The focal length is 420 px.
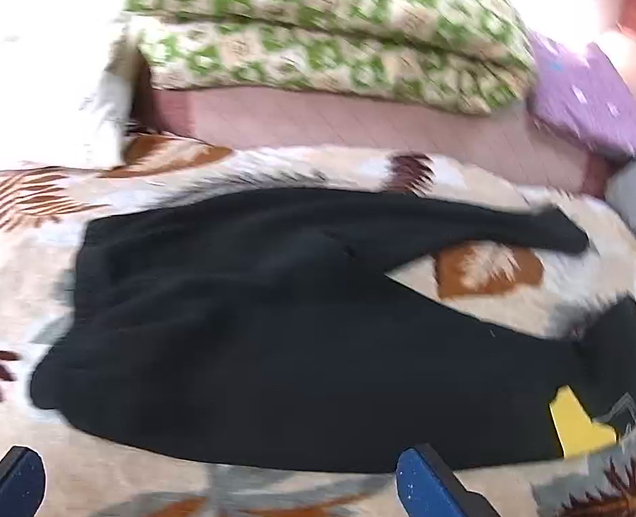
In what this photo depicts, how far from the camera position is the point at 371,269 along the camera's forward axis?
32.1cm

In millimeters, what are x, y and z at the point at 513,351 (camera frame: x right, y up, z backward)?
(159, -66, -304)

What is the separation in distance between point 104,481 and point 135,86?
52.0cm

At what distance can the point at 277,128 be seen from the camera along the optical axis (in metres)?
0.554

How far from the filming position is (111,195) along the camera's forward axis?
0.417 meters

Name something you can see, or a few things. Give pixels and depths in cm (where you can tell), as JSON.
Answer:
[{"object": "white pillow", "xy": [9, 97], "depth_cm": 38.9}, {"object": "folded green-patterned quilt", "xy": [328, 16], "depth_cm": 40.4}, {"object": "purple cushion", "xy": [588, 97]}]

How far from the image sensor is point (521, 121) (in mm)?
558

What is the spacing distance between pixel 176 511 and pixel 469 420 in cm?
18.7

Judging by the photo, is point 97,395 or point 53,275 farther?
point 53,275

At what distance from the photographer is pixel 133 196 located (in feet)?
1.381

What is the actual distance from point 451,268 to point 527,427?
171 mm

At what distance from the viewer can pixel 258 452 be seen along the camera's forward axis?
21.0 centimetres

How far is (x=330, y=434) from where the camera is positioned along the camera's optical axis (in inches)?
8.90

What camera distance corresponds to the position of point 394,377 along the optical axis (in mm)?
265

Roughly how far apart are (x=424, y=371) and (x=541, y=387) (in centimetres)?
10.3

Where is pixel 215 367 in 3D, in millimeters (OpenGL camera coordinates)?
(-61, -66, -243)

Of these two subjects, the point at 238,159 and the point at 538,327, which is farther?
the point at 238,159

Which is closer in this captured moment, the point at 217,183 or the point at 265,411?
the point at 265,411
